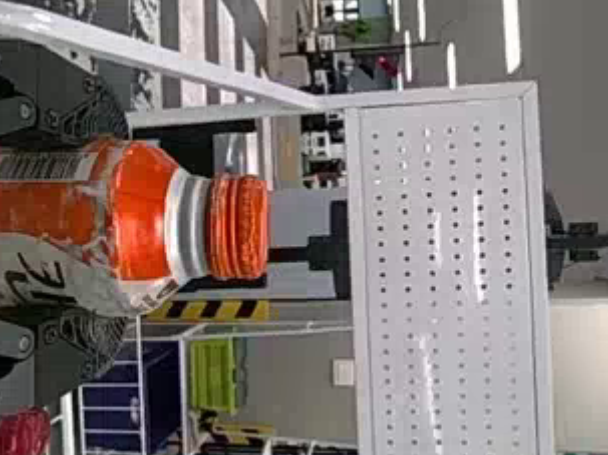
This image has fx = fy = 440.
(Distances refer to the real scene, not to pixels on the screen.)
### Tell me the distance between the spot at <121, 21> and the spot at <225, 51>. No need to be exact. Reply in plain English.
Estimated: 2.1 metres.

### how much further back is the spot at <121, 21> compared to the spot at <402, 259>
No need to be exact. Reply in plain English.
1.9 metres behind.

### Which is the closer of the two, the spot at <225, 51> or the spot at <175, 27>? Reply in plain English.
Closer: the spot at <175, 27>

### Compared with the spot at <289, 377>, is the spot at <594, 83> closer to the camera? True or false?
false

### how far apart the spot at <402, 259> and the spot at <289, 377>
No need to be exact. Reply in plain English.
Roughly 1.8 metres in a straight line.

